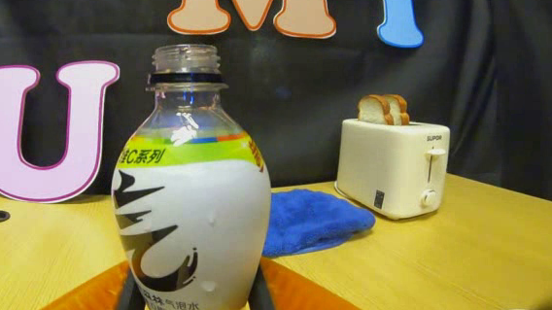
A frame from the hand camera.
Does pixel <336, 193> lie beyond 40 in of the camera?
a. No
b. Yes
a.
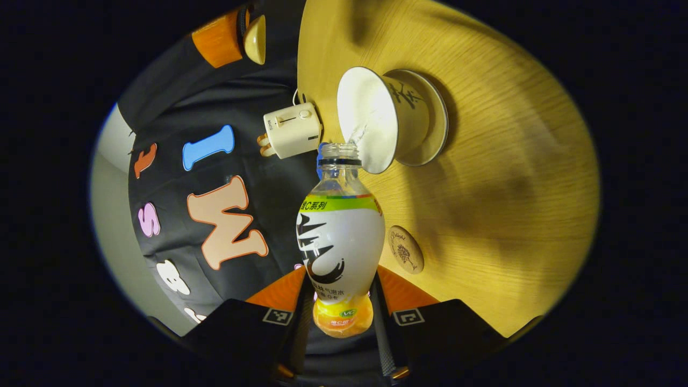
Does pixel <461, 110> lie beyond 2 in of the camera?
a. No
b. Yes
b.
